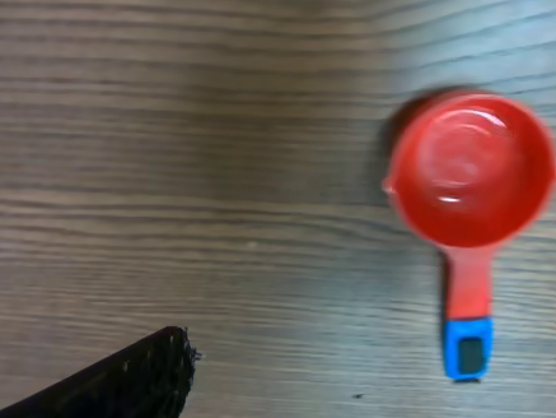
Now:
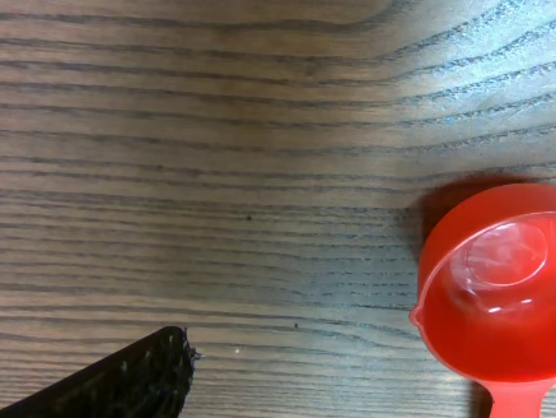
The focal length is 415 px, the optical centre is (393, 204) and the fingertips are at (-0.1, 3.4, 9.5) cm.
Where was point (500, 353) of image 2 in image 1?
[459, 228]
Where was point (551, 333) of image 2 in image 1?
[496, 210]
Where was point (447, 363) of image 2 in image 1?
[416, 228]
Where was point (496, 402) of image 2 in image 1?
[456, 266]
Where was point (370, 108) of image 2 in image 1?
[359, 40]
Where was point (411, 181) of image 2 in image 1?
[388, 97]
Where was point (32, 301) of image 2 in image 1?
[91, 200]
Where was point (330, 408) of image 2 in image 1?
[327, 297]
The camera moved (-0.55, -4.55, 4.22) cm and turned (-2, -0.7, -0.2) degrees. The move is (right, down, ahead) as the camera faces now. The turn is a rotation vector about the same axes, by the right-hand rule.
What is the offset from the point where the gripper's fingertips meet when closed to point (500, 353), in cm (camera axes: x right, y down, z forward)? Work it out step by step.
Match in image 1: (459, 228)
Lens distortion: small
Without the rotation = (459, 228) rotated by (2, 0.7, 0.2) degrees = (464, 214)
Parallax in y = 214 - 353 = -139 px
Pixels from centre = 214 - 204 = 10 px
Depth = (focal length * move down - pixels from centre * move ahead) / parallax = (415 * (-4.55) - 10 * 4.22) / (-139) = (-1888.25 - 42.2) / (-139) = -1930.45 / (-139) = 13.9 cm
Right of the camera = (x - centre x) * depth / focal length = (500 - 393) * 13.9 / 415 = 3.6 cm
Down from the camera = (y - centre y) * depth / focal length = (353 - 204) * 13.9 / 415 = 5.0 cm
Offset = (right, down, depth) - fingertips = (3.6, 5.0, 13.9) - (-0.1, 3.4, 9.5) = (3.7, 1.6, 4.4) cm
Between the fingers? no
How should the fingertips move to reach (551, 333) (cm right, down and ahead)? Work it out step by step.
Match in image 1: (496, 210)
Lens distortion: small
Without the rotation = (496, 210) rotated by (2, 0.7, 0.2) degrees = (501, 196)
Parallax in y = 196 - 333 = -137 px
Pixels from centre = 196 - 204 = -8 px
Depth = (focal length * move down - pixels from centre * move ahead) / parallax = (415 * (-4.55) - (-8) * 4.22) / (-137) = (-1888.25 - (-33.76)) / (-137) = -1854.49 / (-137) = 13.5 cm
Right of the camera = (x - centre x) * depth / focal length = (551 - 393) * 13.5 / 415 = 5.1 cm
Down from the camera = (y - centre y) * depth / focal length = (333 - 204) * 13.5 / 415 = 4.2 cm
Offset = (right, down, depth) - fingertips = (5.1, 4.2, 13.5) - (-0.1, 3.4, 9.5) = (5.2, 0.8, 4.0) cm
Between the fingers? no
